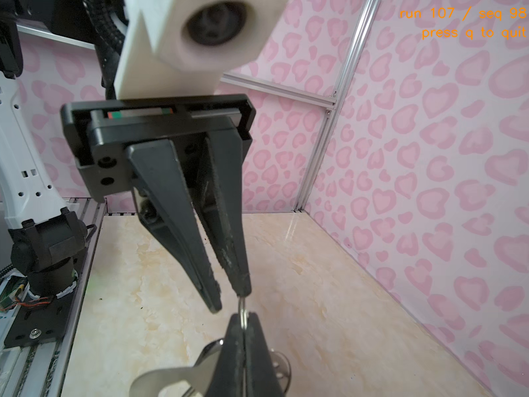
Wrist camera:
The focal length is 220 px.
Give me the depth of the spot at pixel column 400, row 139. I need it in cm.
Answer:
66.2 centimeters
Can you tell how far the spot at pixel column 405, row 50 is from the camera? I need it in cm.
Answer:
65.9 centimeters
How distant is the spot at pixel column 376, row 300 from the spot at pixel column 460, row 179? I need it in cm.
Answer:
32.7 centimeters
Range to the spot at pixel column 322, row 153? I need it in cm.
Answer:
89.1 centimeters
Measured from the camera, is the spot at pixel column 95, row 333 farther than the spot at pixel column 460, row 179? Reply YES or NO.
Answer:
NO
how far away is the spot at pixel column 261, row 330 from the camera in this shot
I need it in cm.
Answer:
8.1 centimeters
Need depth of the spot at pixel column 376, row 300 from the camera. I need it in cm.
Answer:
59.6 centimeters
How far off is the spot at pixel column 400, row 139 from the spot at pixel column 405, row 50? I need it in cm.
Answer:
22.9 centimeters
